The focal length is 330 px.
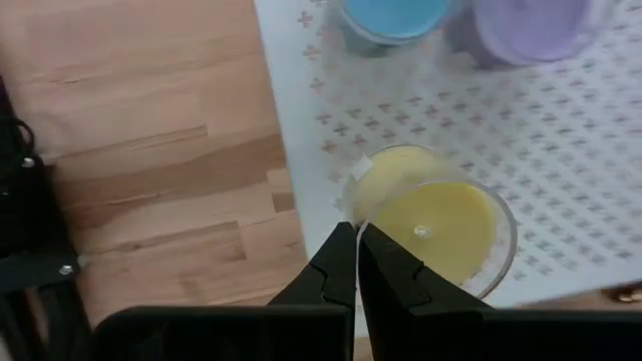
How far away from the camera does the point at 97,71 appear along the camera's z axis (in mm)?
299

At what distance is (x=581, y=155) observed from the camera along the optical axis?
182 mm

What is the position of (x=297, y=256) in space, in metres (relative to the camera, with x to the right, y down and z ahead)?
(-0.028, 0.077, 0.346)

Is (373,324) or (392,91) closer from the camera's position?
(373,324)

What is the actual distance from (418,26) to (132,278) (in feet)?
1.18

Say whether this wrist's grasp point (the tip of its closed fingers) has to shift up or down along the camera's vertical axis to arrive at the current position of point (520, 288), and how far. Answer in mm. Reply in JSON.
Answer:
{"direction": "down", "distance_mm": 44}

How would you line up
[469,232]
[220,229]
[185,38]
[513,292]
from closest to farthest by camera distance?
[469,232] → [513,292] → [185,38] → [220,229]

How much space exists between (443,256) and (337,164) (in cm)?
7.6

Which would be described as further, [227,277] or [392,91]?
[227,277]

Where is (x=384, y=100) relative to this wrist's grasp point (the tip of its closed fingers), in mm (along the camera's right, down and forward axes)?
(22, -62, 61)

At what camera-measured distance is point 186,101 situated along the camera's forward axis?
30.9 centimetres

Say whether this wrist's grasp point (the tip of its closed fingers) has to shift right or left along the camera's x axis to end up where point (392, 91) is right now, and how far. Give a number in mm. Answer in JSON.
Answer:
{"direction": "right", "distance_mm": 26}

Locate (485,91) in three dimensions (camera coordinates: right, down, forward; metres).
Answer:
(0.086, -0.049, 0.172)

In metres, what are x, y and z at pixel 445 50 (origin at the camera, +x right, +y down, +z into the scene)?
(0.063, -0.068, 0.167)

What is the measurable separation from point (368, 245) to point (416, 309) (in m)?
0.03

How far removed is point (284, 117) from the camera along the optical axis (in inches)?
6.65

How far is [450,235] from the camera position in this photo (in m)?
0.12

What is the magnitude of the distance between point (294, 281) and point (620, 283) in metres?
0.23

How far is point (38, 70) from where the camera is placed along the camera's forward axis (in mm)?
296

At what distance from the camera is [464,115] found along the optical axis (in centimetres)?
17.4

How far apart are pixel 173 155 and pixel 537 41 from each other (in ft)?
0.99

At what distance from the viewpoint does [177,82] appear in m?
0.30

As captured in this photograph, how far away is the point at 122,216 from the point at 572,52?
373mm

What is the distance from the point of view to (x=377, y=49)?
0.16 meters

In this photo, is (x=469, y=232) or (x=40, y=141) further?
(x=40, y=141)

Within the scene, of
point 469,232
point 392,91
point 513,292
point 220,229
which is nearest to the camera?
point 469,232

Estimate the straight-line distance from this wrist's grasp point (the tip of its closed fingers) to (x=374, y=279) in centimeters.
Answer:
3.3
